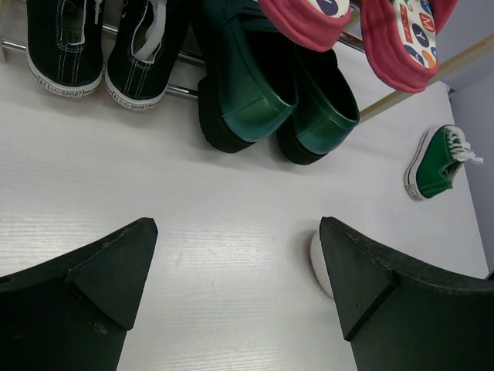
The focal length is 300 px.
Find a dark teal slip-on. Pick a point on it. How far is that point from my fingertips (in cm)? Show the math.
Where the fingertips would meet: at (237, 222), depth ≈ 14.9 cm
Dark teal slip-on: at (248, 90), depth ≈ 31.3 cm
Ahead = object depth - fingertip depth = 31.3 - 14.9 = 16.4 cm
Right of the fingertips ≈ 0.5 cm
Down from the fingertips ≈ -11.9 cm
Total distance = √(ahead² + right² + down²) = √(16.4² + 0.5² + (-11.9)²) = 20.3 cm
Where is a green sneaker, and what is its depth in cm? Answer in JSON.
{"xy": [443, 151], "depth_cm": 61.8}
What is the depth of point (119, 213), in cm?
33.2
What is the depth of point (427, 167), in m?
0.60
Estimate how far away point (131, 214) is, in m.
0.34
